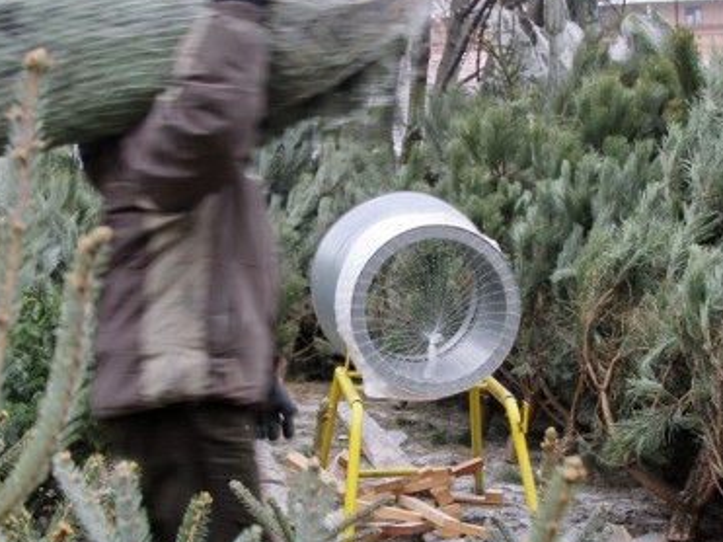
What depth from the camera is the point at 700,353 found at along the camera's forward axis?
489 cm

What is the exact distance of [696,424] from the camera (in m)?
5.07

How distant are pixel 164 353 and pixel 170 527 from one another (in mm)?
423

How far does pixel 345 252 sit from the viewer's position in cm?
525

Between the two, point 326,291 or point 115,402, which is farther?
point 326,291

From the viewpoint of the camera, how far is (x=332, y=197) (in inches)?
351

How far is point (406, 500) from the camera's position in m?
5.47

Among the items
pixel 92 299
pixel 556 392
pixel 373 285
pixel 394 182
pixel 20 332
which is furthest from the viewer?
pixel 394 182

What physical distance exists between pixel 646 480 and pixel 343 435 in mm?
2393

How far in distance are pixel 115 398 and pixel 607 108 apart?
5.13 m

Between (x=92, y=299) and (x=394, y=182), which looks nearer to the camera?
(x=92, y=299)

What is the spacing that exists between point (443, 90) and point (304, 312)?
148 inches

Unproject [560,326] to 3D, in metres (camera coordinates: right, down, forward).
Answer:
(1.02, 0.29, 6.38)

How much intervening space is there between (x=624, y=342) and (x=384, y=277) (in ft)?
3.66

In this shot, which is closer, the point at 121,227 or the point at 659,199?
the point at 121,227

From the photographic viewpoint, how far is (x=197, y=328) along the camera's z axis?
258cm

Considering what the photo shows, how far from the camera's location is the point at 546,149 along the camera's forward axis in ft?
23.5

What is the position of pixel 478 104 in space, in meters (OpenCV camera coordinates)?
(0.84, -1.20, 8.97)

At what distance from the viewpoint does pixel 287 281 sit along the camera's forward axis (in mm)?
7929

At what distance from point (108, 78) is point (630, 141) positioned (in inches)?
207

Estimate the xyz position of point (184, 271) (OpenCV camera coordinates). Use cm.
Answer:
(-37, 0, 260)

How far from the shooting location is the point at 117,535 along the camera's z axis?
1.34 metres

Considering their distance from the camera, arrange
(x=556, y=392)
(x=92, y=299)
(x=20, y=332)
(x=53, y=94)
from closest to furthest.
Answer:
(x=92, y=299) → (x=53, y=94) → (x=20, y=332) → (x=556, y=392)
